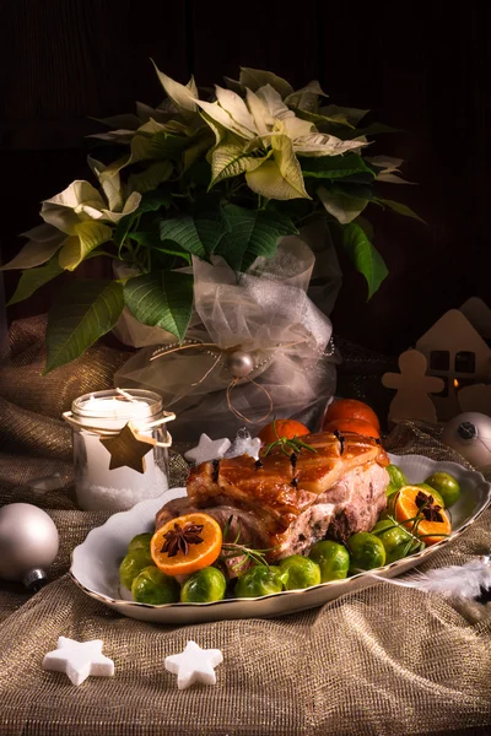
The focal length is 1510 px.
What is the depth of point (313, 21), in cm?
167.8
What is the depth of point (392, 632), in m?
1.144
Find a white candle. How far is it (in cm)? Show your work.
Pixel: (98, 456)
Opposite edges: (112, 391), (117, 509)
Size in pixels = sqrt((117 - 112)^2 + (509 - 391)^2) = 118 px
Actual size: about 10.9 cm
Distance from the camera = focal length * actual size / size in pixels = 1510 * 10.9 / 118 = 139.5 cm
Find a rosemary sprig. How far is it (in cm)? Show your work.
Pixel: (241, 550)
Opposite edges: (224, 534), (268, 568)
Size in pixels = sqrt((268 - 224)^2 + (568 - 534)^2) = 56 px
Actual size: about 4.4 cm
Distance from the camera = focal length * actual size / size in pixels = 1510 * 4.4 / 56 = 118.6 cm
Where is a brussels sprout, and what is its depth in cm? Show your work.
Pixel: (259, 582)
Opposite edges: (236, 589), (281, 575)
Size in pixels = sqrt((281 - 236)^2 + (589 - 575)^2) = 47 px
Actual size: about 3.7 cm
Distance from the camera = focal length * actual size / size in pixels = 1510 * 3.7 / 47 = 118.9 cm
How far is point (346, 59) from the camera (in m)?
1.685
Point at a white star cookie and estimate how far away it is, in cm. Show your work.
Pixel: (79, 660)
Opposite edges: (44, 656), (113, 664)
Size in pixels = sqrt((113 - 44)^2 + (664 - 656)^2) = 69 px
Actual size: about 5.1 cm
Distance from the camera = focal length * actual size / size in pixels = 1510 * 5.1 / 69 = 111.6 cm
